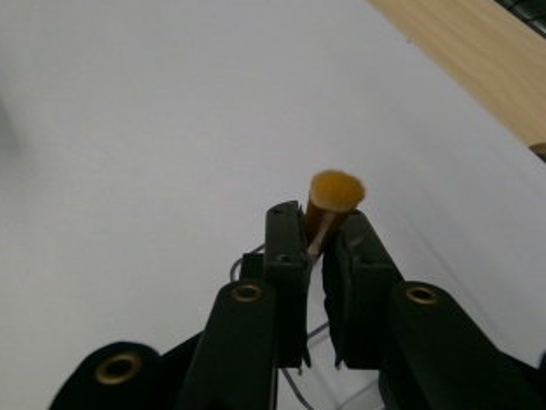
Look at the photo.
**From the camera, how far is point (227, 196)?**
Around 293 millimetres.

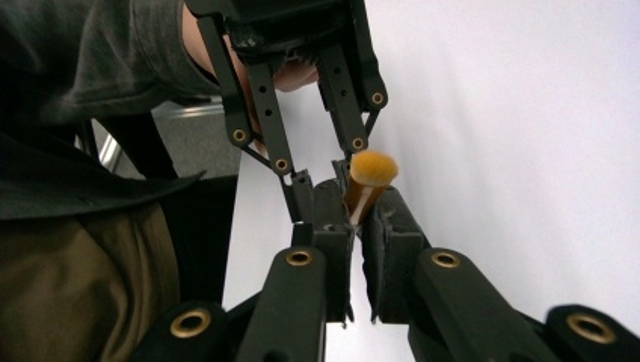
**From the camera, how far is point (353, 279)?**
Around 242 millimetres.

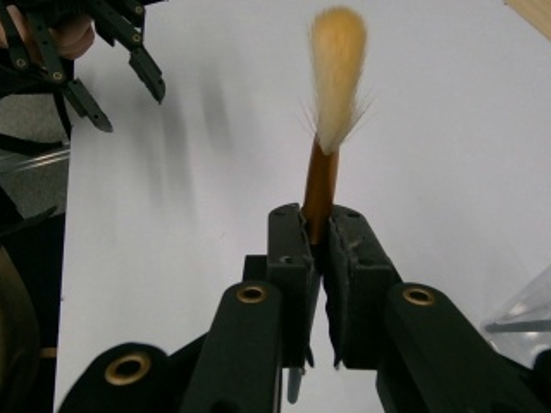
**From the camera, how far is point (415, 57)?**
Around 393 millimetres.

